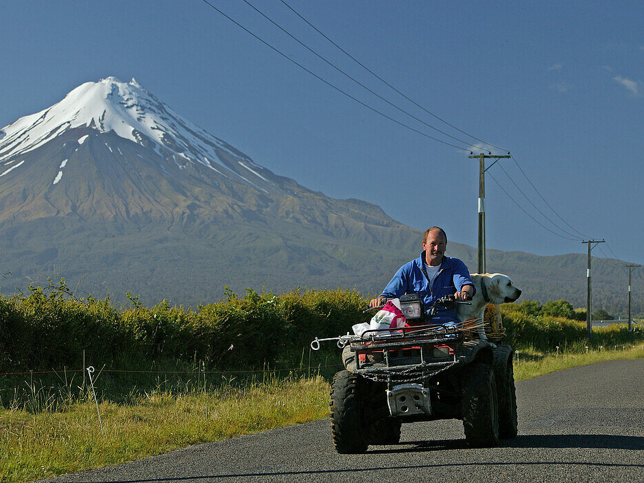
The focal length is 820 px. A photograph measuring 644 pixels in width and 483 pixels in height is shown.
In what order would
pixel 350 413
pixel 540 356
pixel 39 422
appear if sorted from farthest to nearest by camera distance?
pixel 540 356 > pixel 39 422 > pixel 350 413

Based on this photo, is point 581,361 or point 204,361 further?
point 581,361

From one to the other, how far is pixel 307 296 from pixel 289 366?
3.88 meters

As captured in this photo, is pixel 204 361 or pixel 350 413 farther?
pixel 204 361

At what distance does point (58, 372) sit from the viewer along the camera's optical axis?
54.0ft

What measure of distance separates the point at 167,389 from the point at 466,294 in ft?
31.5

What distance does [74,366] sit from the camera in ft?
55.9

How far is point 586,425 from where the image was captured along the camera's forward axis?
10.8m

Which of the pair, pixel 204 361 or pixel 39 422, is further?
pixel 204 361

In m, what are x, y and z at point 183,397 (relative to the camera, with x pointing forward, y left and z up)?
(15.36, 2.60, -2.94)

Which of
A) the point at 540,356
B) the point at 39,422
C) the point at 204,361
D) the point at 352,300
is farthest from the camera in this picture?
the point at 540,356

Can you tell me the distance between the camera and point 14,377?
50.9 ft

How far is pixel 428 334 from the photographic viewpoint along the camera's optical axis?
26.6ft

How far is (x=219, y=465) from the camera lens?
27.0 feet

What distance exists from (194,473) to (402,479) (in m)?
2.10

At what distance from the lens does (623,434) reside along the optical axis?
31.5 ft

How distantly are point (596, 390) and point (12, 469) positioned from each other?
12.5m

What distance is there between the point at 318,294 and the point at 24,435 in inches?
651

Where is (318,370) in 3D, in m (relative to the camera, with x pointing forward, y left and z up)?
(21.43, 0.09, -3.39)

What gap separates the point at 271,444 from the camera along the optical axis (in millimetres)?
9736

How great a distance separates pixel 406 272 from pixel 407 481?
2877 millimetres

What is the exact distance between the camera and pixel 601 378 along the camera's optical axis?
20669 millimetres

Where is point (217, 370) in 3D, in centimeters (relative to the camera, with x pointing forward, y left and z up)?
(2030, 259, -320)
